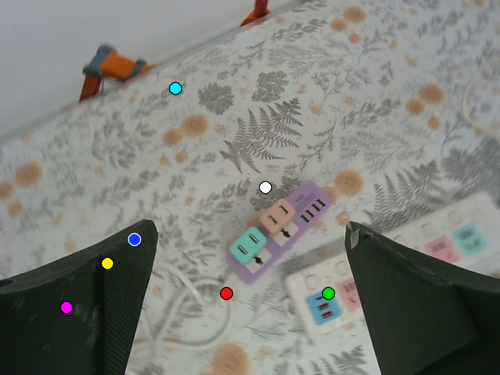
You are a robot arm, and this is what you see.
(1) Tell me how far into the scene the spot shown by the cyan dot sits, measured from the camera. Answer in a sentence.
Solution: The camera is 51.0 cm from the spot shown by the cyan dot.
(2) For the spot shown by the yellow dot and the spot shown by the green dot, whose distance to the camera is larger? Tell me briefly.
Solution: The spot shown by the green dot.
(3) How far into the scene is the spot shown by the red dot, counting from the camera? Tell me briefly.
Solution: Looks like 40.2 cm.
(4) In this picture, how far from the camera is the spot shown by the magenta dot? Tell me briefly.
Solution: About 7.8 cm from the camera.
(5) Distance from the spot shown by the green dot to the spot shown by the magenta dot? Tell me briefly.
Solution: Around 34.2 cm.
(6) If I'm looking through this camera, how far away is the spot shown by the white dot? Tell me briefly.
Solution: Roughly 45.0 cm.
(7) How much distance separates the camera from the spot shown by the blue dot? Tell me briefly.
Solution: Roughly 12.2 cm.
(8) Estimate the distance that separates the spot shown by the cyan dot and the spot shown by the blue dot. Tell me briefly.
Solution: About 43.6 cm.
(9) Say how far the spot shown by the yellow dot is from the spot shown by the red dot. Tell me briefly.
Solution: Roughly 32.3 cm in a straight line.
